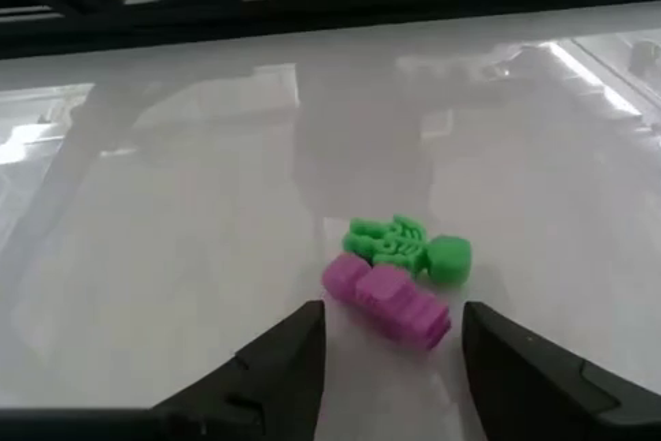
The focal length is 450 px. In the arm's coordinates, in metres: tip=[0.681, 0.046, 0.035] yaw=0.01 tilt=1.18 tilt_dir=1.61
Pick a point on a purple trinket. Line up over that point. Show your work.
Purple trinket: pixel (387, 302)
Spot straight below the gripper: (393, 321)
Gap right in the picture ≈ -0.001 m
Gap up in the picture ≈ 0.004 m
Picture right, in the arm's axes = (cos(yaw), sin(yaw)) = (cos(0.01), sin(0.01)) = (1.000, 0.010)
Picture up, in the arm's axes = (-sin(yaw), cos(yaw)) = (-0.010, 1.000)
Move = gap right × picture right + gap up × picture up = -0.001 × (1.000, 0.010) + 0.004 × (-0.010, 1.000) = (-0.001, 0.004) m
Target = tip + move = (0.681, 0.046) + (-0.001, 0.004) = (0.680, 0.050) m
Length of the move = √((-0.001)² + 0.004²) = 0.004 m
Already lined up (within 0.02 m)? 0.004 < 0.02, so yes
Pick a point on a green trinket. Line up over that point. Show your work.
Green trinket: pixel (403, 251)
Spot straight below the gripper: (393, 321)
Gap right in the picture ≈ 0.004 m
Gap up in the picture ≈ 0.022 m
Picture right, in the arm's axes = (cos(yaw), sin(yaw)) = (cos(0.01), sin(0.01)) = (1.000, 0.010)
Picture up, in the arm's axes = (-sin(yaw), cos(yaw)) = (-0.010, 1.000)
Move = gap right × picture right + gap up × picture up = 0.004 × (1.000, 0.010) + 0.022 × (-0.010, 1.000) = (0.004, 0.022) m
Target = tip + move = (0.681, 0.046) + (0.004, 0.022) = (0.685, 0.068) m
Length of the move = √(0.004² + 0.022²) = 0.022 m
Already lined up (within 0.02 m)? 0.022 ≥ 0.02, so no
